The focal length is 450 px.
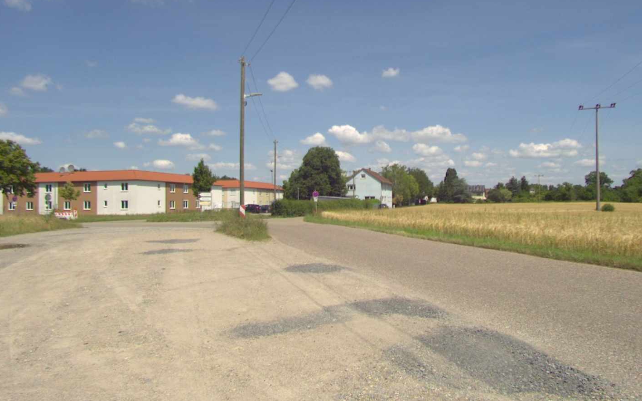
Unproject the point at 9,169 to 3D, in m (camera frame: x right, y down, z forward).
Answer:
(-35.80, -3.51, 52.78)

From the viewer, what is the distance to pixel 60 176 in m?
79.5

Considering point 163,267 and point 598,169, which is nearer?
point 163,267

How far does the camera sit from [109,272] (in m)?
10.4

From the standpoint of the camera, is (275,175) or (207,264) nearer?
(207,264)

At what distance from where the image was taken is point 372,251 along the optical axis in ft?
41.6

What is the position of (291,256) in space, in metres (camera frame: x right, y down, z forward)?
(-0.81, 1.49, 12.35)

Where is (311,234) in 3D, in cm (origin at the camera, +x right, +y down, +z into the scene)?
(-38, 142, 1927)

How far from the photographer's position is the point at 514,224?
16.4m

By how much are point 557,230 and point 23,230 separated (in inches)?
1190

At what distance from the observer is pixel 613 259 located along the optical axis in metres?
8.98

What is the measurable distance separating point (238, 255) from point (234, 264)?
2012mm

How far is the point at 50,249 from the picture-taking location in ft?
55.1

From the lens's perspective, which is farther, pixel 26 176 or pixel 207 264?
pixel 26 176

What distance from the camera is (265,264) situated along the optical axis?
35.8 feet

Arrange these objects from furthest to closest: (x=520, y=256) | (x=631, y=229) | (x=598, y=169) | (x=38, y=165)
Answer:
(x=38, y=165), (x=598, y=169), (x=631, y=229), (x=520, y=256)

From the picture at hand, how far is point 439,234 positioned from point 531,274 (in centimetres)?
831

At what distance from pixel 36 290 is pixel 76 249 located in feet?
28.4

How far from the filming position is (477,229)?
15.8 meters

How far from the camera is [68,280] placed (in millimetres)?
9429

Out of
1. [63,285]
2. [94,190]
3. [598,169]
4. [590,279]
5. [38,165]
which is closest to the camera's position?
[590,279]

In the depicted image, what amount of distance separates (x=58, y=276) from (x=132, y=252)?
177 inches

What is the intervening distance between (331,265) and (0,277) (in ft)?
23.9
